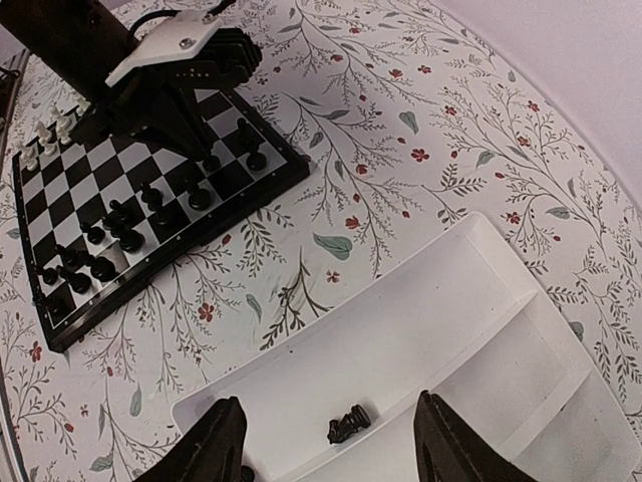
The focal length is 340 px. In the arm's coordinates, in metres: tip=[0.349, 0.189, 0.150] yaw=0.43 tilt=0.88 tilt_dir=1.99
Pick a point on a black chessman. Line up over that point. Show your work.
Black chessman: pixel (355, 421)
Spot straight below the gripper: (324, 400)
Offset right in the picture: about 0.021 m
Offset up in the picture: about -0.015 m
Picture right, in the arm's axes = (cos(yaw), sin(yaw)) = (cos(0.43), sin(0.43)) = (0.909, 0.417)
Picture up, in the arm's axes = (-sin(yaw), cos(yaw)) = (-0.417, 0.909)
Move = offset right * picture right + offset up * picture up = 0.021 * (0.909, 0.417) + (-0.015) * (-0.417, 0.909) = (0.025, -0.005) m
New position = tip + move = (0.349, 0.189) + (0.025, -0.005) = (0.374, 0.184) m
Distance to move = sqrt(0.025^2 + (-0.005)^2) = 0.025 m
Lined up before moving (within 0.02 m)? 0.025 >= 0.02, so no
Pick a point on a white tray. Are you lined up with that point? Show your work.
White tray: pixel (459, 325)
Spot straight below the gripper: (324, 400)
Offset right in the picture: about 0.105 m
Offset up in the picture: about 0.049 m
Picture right, in the arm's axes = (cos(yaw), sin(yaw)) = (cos(0.43), sin(0.43)) = (0.909, 0.417)
Picture up, in the arm's axes = (-sin(yaw), cos(yaw)) = (-0.417, 0.909)
Move = offset right * picture right + offset up * picture up = 0.105 * (0.909, 0.417) + 0.049 * (-0.417, 0.909) = (0.075, 0.088) m
New position = tip + move = (0.349, 0.189) + (0.075, 0.088) = (0.424, 0.277) m
Distance to move = sqrt(0.075^2 + 0.088^2) = 0.116 m
Lined up (within 0.02 m)? 0.116 >= 0.02, so no
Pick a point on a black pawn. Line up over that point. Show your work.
Black pawn: pixel (94, 233)
Spot straight below the gripper: (324, 400)
Offset right in the picture: about -0.198 m
Offset up in the picture: about 0.124 m
Picture right, in the arm's axes = (cos(yaw), sin(yaw)) = (cos(0.43), sin(0.43)) = (0.909, 0.417)
Picture up, in the arm's axes = (-sin(yaw), cos(yaw)) = (-0.417, 0.909)
Move = offset right * picture right + offset up * picture up = -0.198 * (0.909, 0.417) + 0.124 * (-0.417, 0.909) = (-0.232, 0.030) m
New position = tip + move = (0.349, 0.189) + (-0.232, 0.030) = (0.117, 0.219) m
Distance to move = sqrt((-0.232)^2 + 0.030^2) = 0.234 m
Lined up before moving (within 0.02 m)? 0.234 >= 0.02, so no
